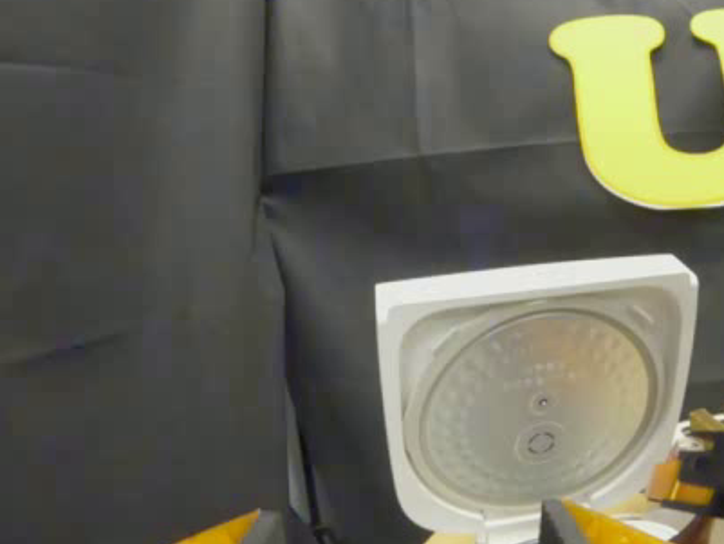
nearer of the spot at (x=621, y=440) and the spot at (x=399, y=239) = spot at (x=621, y=440)
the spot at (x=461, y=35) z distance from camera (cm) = 86.1
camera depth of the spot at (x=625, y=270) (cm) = 40.5
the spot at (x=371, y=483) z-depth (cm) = 106.1
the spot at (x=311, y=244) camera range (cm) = 98.8
